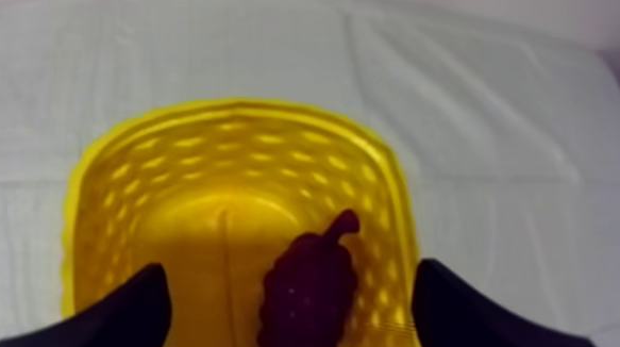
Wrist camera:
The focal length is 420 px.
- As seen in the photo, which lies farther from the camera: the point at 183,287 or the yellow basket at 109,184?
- The point at 183,287 is further.
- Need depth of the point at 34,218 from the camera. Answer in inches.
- Estimated at 10.9 inches.
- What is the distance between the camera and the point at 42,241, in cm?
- 27.3 centimeters, roughly.
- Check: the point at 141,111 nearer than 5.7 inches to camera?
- no
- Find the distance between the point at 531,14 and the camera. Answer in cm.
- It's about 49.1 centimeters away.
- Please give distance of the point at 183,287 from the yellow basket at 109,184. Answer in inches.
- My estimate is 4.1 inches.
